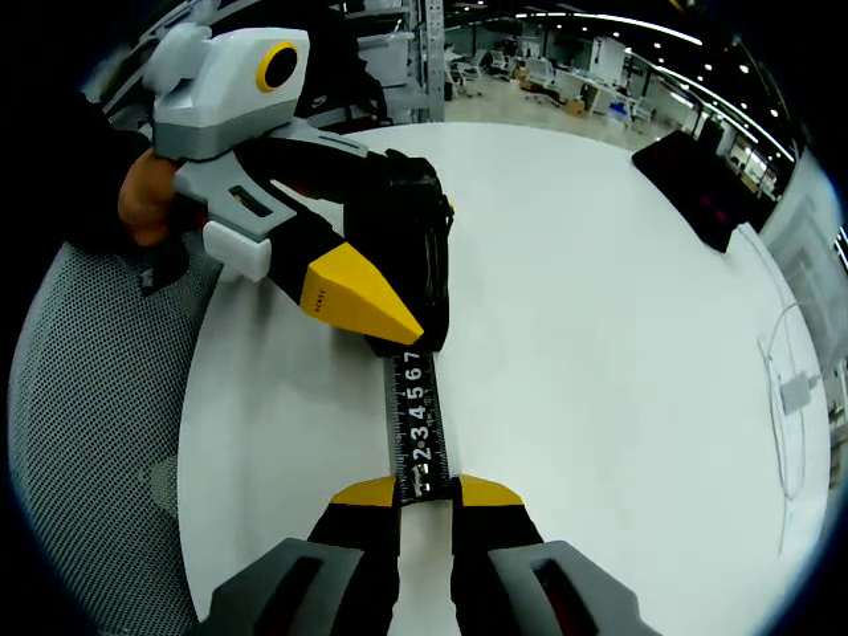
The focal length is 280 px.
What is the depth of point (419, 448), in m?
0.111
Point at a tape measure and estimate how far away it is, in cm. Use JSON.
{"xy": [416, 433], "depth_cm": 11.3}
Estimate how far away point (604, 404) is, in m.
0.139
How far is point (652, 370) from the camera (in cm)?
14.8
